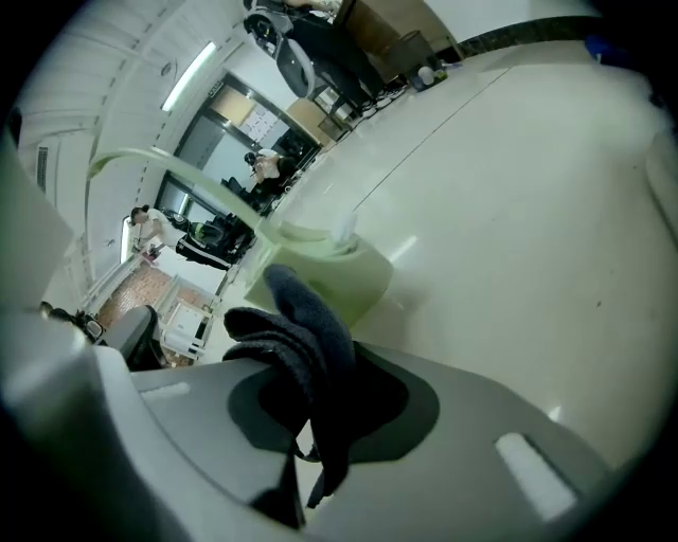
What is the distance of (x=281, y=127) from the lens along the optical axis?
2423mm

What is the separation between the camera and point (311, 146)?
275.9 centimetres

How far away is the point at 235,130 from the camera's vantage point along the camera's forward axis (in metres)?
2.23

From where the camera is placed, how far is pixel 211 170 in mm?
2554

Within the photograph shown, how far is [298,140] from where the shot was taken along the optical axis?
2648 mm

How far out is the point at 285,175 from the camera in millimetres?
2286

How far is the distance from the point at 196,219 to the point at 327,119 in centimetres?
367.9

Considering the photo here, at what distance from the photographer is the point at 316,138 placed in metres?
2.43

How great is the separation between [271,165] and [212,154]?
180.6 cm

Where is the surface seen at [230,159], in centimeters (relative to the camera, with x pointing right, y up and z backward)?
(-222.9, 216.0, -253.6)

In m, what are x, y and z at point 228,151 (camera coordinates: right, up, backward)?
(-2.250, 2.288, -2.441)

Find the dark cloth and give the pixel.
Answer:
[302, 350]

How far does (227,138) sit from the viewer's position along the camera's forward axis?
227.4 centimetres
